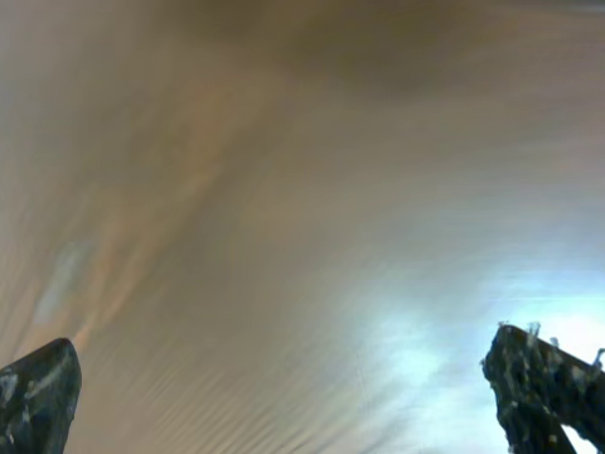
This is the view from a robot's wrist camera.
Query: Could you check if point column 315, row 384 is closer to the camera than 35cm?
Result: Yes.
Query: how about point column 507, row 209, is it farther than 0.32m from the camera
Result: No.
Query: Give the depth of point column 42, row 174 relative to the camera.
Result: 24.0cm.
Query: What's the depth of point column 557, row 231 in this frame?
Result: 17.1cm.
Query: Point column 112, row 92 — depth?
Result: 21.0cm.
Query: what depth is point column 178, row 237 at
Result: 22.4cm.
